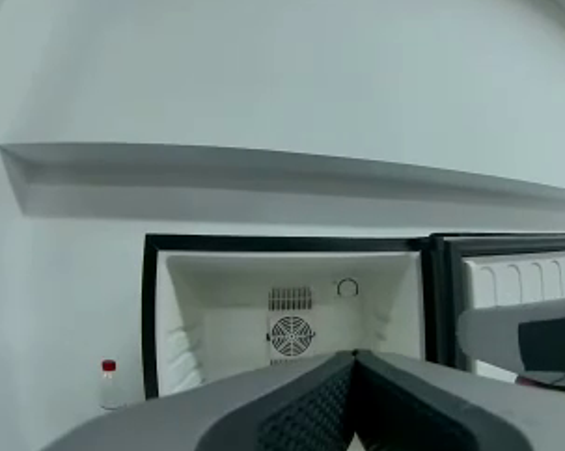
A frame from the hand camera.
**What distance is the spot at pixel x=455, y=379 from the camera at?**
Around 0.071 metres

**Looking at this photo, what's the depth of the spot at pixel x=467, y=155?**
Around 0.707 metres

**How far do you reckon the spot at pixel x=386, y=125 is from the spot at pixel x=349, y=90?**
Around 0.141 metres

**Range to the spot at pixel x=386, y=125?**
Around 0.689 metres

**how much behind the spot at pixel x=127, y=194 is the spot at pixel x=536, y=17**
Around 0.258 metres

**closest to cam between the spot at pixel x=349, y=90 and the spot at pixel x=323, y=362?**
The spot at pixel x=323, y=362

